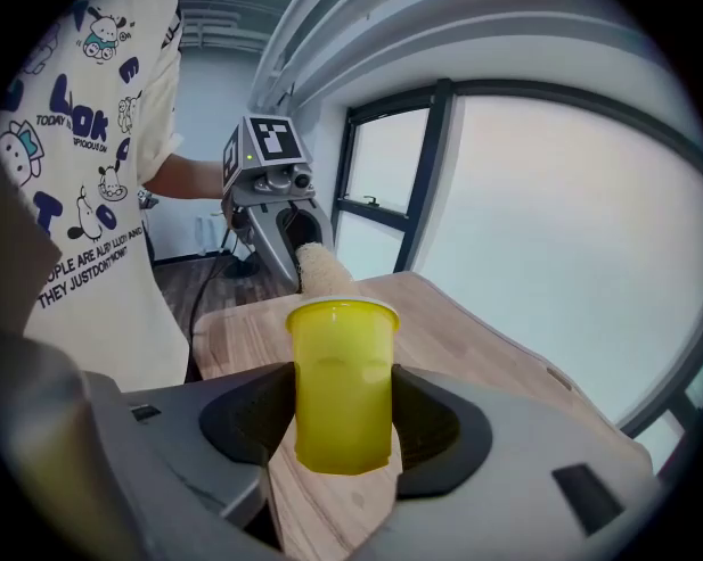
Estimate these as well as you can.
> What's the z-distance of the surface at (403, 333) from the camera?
approx. 39.1 centimetres
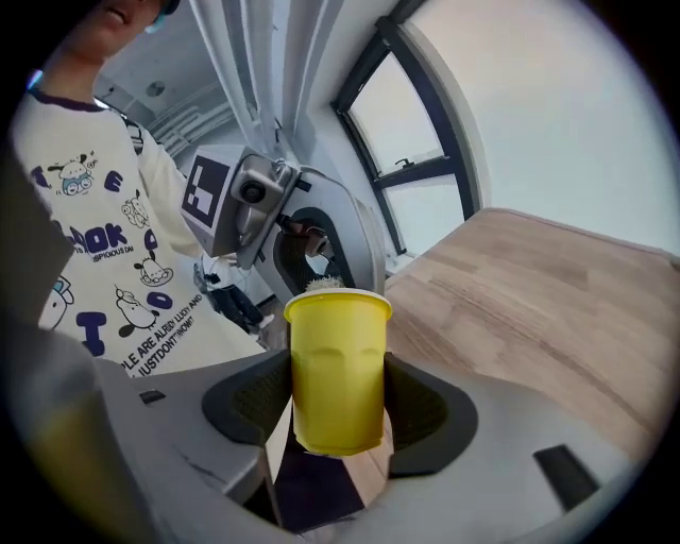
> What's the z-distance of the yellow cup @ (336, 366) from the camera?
approx. 6.9 centimetres
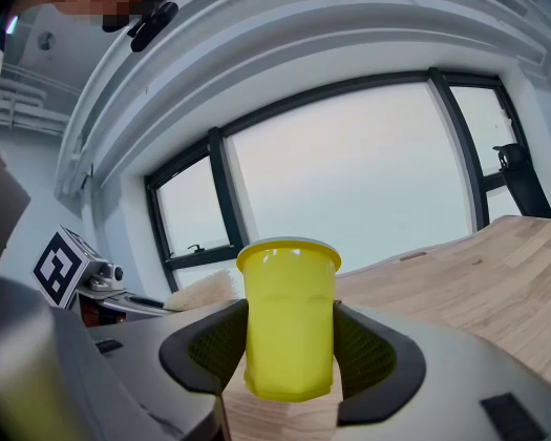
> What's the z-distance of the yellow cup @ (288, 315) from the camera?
approx. 7.6 centimetres
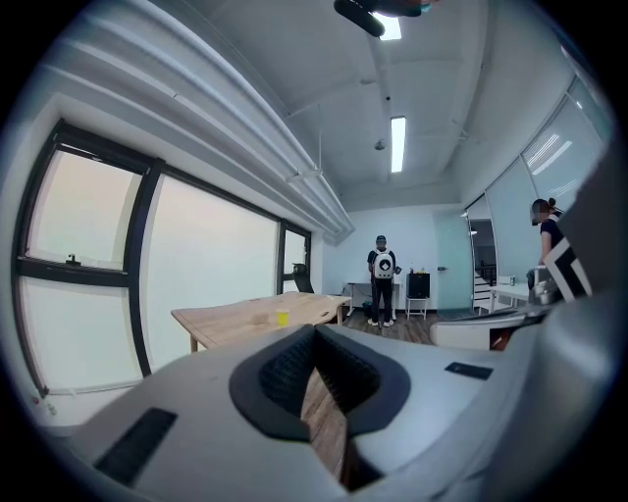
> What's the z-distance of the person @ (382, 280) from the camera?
approx. 232.2 centimetres
